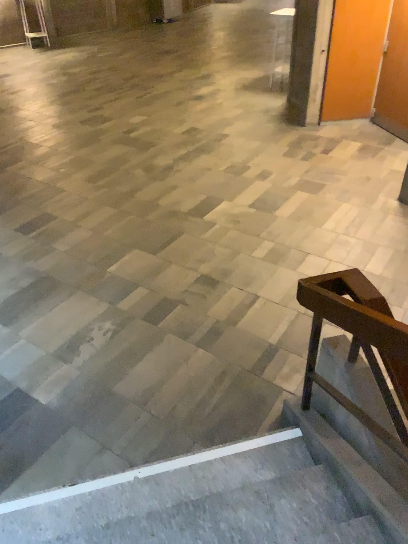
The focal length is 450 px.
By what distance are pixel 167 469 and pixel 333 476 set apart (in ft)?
2.67

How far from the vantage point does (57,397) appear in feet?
9.25

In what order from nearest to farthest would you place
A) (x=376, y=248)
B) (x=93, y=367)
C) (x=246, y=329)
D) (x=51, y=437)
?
1. (x=51, y=437)
2. (x=93, y=367)
3. (x=246, y=329)
4. (x=376, y=248)

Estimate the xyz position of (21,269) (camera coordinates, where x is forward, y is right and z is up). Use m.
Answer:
(3.92, -1.58, -0.03)

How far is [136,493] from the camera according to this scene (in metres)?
2.18

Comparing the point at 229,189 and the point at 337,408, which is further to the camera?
the point at 229,189

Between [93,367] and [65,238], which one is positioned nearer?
[93,367]

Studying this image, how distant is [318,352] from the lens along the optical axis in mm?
2420

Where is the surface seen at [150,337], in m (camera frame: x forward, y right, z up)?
(3.23, -0.37, -0.51)

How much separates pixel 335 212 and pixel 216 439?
2828 millimetres

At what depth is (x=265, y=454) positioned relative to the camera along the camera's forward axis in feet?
7.61

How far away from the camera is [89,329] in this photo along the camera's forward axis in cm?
330

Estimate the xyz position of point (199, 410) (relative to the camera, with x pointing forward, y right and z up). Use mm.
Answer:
(2727, -20, -870)

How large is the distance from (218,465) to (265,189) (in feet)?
10.8

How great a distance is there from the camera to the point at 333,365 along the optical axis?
2.37 m

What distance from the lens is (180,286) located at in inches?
145

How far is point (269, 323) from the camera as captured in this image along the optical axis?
10.9 ft

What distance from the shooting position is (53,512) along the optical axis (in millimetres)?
2129

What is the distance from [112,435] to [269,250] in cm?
215

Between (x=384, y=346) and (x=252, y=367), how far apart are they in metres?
1.50

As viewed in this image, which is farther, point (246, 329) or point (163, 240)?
point (163, 240)

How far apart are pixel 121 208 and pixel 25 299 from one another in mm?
1550

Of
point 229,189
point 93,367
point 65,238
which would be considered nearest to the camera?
point 93,367
